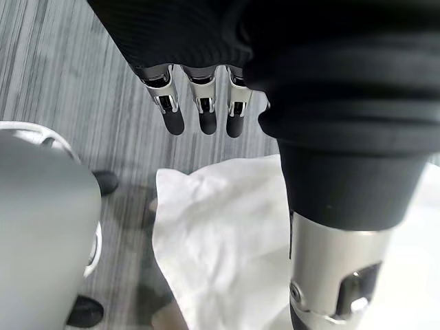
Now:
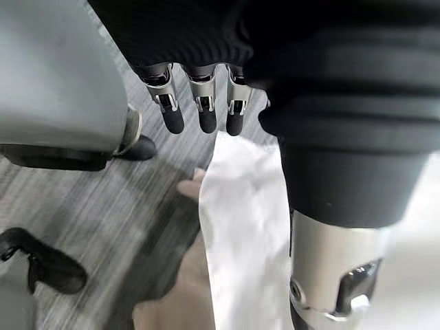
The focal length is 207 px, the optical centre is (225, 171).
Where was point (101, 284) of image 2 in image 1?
[119, 311]
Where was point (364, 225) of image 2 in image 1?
on the gripper
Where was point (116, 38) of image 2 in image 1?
on the gripper
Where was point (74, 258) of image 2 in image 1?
[84, 301]
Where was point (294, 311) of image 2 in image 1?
on the gripper
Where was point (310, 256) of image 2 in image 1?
on the gripper
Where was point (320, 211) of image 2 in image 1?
on the gripper
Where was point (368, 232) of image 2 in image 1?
on the gripper
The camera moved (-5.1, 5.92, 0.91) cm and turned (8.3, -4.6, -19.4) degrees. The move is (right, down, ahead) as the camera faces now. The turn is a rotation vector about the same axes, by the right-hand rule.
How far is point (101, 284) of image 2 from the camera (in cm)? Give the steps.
Same point in image 1: (119, 311)
Lens distortion: small
Corrected for the turn = (119, 311) rotated by (-8.3, 4.6, 19.4) degrees = (83, 306)
Shift in y = 306 - 284 = 22 px
Pixels from centre = 306 - 171 = 135 px
Depth = (focal length · move down - pixels from centre · move ahead) / shift = (207 · 5.92 - 135 · 0.91) / 22 = (1225.44 - 122.85) / 22 = 1102.59 / 22 = 50.1 cm
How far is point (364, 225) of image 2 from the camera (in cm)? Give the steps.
Same point in image 1: it moves with the camera, so can't triangulate
Depth by eye ≈ 6.1 cm
